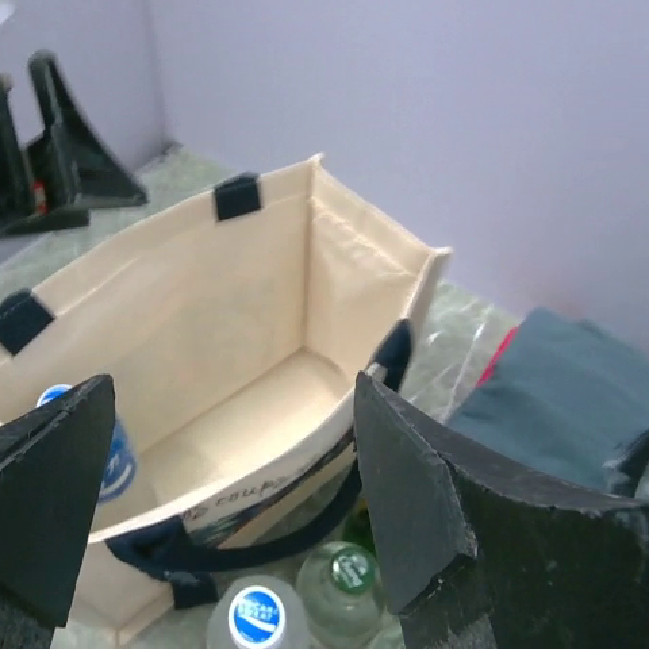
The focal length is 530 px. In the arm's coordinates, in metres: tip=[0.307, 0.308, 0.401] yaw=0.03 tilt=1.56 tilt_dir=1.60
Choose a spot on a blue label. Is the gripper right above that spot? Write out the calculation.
Blue label: at (256, 609)
Where the gripper would land: (263, 583)
Offset right in the image: about -0.003 m
Offset up in the image: about -0.021 m
Image right, in the arm's axes = (cos(yaw), sin(yaw)) = (cos(0.03), sin(0.03)) = (1.000, 0.030)
Image up, in the arm's axes = (-sin(yaw), cos(yaw)) = (-0.030, 1.000)
Move = offset right * image right + offset up * image up = -0.003 * (1.000, 0.030) + (-0.021) * (-0.030, 1.000) = (-0.002, -0.021) m
Goal = tip + move = (0.307, 0.308) + (-0.002, -0.021) = (0.305, 0.287) m
Distance to move = sqrt((-0.002)^2 + (-0.021)^2) = 0.021 m
Lined up (within 0.02 m)? 0.021 >= 0.02, so no
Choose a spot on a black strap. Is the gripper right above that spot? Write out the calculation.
Black strap: at (20, 317)
Where the gripper would land: (263, 583)
Offset right in the image: about -0.153 m
Offset up in the image: about 0.140 m
Image right, in the arm's axes = (cos(yaw), sin(yaw)) = (cos(0.03), sin(0.03)) = (1.000, 0.030)
Image up, in the arm's axes = (-sin(yaw), cos(yaw)) = (-0.030, 1.000)
Move = offset right * image right + offset up * image up = -0.153 * (1.000, 0.030) + 0.140 * (-0.030, 1.000) = (-0.157, 0.135) m
Goal = tip + move = (0.307, 0.308) + (-0.157, 0.135) = (0.150, 0.443) m
Distance to move = sqrt((-0.157)^2 + 0.135^2) = 0.207 m
Lined up (within 0.02 m)? 0.207 >= 0.02, so no
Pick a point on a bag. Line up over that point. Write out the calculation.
Bag: at (234, 311)
Where the gripper would land: (263, 583)
Offset right in the image: about -0.027 m
Offset up in the image: about 0.242 m
Image right, in the arm's axes = (cos(yaw), sin(yaw)) = (cos(0.03), sin(0.03)) = (1.000, 0.030)
Image up, in the arm's axes = (-sin(yaw), cos(yaw)) = (-0.030, 1.000)
Move = offset right * image right + offset up * image up = -0.027 * (1.000, 0.030) + 0.242 * (-0.030, 1.000) = (-0.034, 0.241) m
Goal = tip + move = (0.307, 0.308) + (-0.034, 0.241) = (0.273, 0.549) m
Distance to move = sqrt((-0.034)^2 + 0.241^2) = 0.243 m
Lined up before moving (within 0.02 m)? 0.243 >= 0.02, so no
